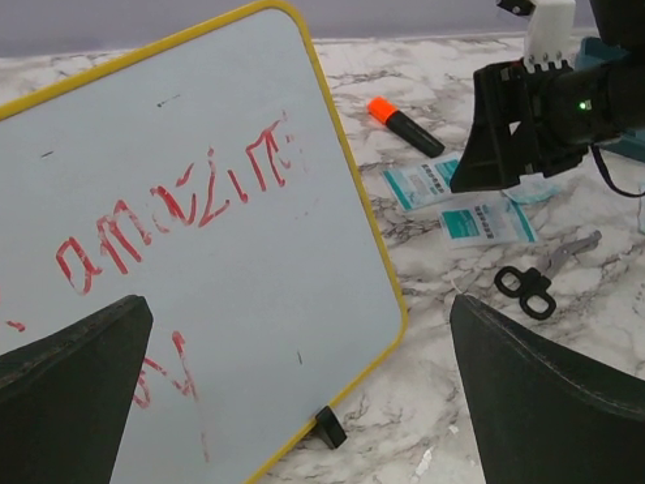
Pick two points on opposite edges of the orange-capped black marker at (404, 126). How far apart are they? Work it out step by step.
Actual size ~ 10.7 cm
Opposite edges: (370, 101), (439, 153)
Size in the image = sqrt((439 - 370)**2 + (153 - 101)**2) = 86 px
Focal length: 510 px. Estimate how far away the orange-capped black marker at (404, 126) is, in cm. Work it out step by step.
Depth = focal length * actual size / size in the image = 510 * 10.7 / 86 = 63.5 cm
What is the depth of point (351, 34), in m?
0.726
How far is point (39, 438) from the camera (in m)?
0.092
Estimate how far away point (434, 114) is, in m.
0.639
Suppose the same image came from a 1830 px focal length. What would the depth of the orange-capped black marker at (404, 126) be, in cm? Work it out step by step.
Depth = focal length * actual size / size in the image = 1830 * 10.7 / 86 = 227.7 cm
